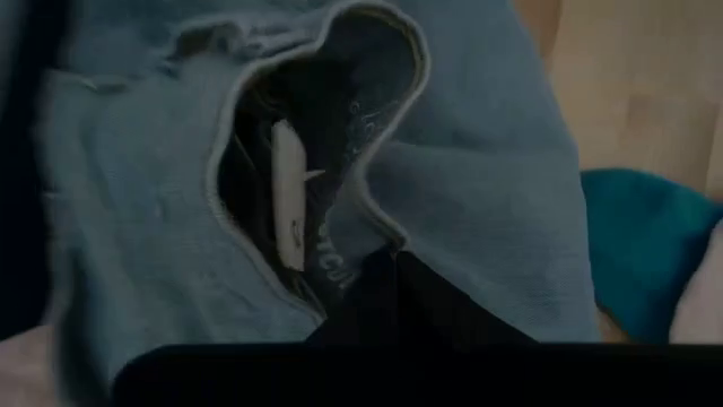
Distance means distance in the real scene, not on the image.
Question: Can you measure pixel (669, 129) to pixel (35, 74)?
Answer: Roughly 32.0 centimetres

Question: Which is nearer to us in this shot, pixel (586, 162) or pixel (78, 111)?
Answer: Pixel (78, 111)

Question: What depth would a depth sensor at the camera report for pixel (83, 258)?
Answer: Roughly 16.3 centimetres

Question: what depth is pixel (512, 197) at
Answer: Roughly 14.6 centimetres

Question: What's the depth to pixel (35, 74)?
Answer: Roughly 17.1 centimetres

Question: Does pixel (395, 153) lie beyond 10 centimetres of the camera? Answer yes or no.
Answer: Yes

